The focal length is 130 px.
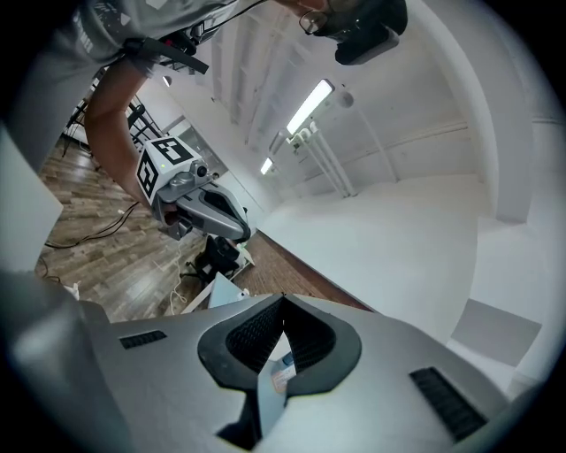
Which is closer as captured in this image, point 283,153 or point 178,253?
point 178,253

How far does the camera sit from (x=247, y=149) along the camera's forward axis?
457.9 centimetres

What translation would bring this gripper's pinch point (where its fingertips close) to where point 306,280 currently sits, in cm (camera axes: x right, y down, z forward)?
(28.5, 56.6, 142.5)

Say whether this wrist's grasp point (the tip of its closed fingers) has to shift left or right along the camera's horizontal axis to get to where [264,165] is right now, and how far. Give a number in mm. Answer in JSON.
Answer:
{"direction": "left", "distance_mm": 562}

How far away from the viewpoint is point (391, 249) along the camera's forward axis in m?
0.94

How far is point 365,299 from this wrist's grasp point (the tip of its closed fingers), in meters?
1.01

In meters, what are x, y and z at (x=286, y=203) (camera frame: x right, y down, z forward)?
(0.112, -0.927, 4.918)

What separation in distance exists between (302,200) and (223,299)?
11.375ft

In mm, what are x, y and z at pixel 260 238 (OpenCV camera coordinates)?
(-689, 289, 4052)

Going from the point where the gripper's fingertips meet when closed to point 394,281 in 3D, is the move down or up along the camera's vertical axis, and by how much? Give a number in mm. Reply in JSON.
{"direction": "down", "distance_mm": 311}

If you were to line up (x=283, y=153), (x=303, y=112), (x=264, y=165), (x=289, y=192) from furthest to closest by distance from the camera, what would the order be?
(x=289, y=192), (x=264, y=165), (x=283, y=153), (x=303, y=112)

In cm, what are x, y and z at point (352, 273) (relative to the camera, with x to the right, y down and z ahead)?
(59.1, 38.3, 104.4)

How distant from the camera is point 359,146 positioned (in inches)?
67.72

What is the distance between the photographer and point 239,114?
358.1 cm

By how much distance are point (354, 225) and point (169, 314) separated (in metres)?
2.29

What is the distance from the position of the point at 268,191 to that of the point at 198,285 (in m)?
4.06

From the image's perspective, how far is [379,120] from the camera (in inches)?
48.34

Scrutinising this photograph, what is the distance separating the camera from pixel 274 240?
287.0 centimetres

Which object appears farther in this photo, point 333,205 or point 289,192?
point 289,192

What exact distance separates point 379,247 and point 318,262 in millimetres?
651

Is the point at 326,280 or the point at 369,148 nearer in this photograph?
the point at 326,280

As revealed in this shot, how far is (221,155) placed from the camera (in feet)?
14.14

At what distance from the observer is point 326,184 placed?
2.86m

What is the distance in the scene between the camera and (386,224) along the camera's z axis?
1166 mm

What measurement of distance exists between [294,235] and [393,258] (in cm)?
165.6

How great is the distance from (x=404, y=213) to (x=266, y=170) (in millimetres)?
3895

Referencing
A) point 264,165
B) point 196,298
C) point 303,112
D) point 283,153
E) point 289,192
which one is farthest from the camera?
point 289,192
